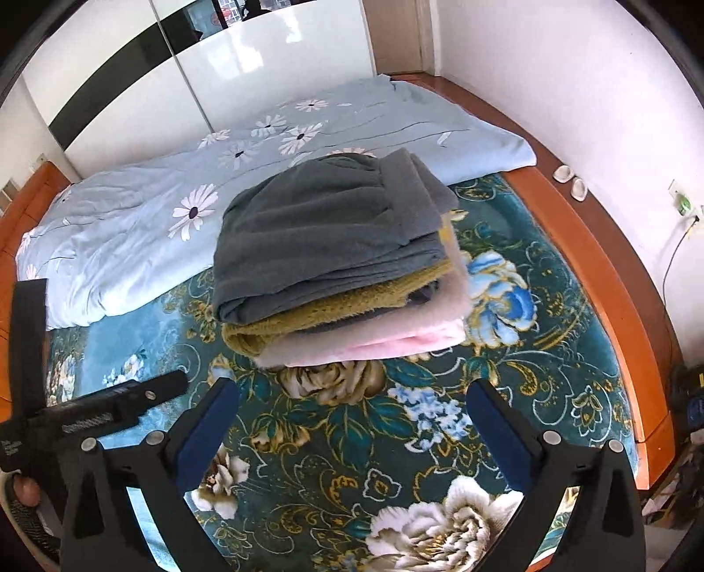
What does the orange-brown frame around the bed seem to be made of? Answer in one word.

Wood

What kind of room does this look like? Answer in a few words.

A bedroom

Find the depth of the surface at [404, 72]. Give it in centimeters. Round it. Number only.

211

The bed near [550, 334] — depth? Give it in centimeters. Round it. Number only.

37

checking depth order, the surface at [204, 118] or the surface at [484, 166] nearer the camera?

surface at [484, 166]

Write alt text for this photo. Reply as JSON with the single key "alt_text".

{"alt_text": "A stack of folded grey, yellow and pink fabric on a bed, with black gripper jaws in the foreground"}

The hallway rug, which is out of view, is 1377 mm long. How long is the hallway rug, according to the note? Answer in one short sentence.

The hallway rug is 1377 mm long.

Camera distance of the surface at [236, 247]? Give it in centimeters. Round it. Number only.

28

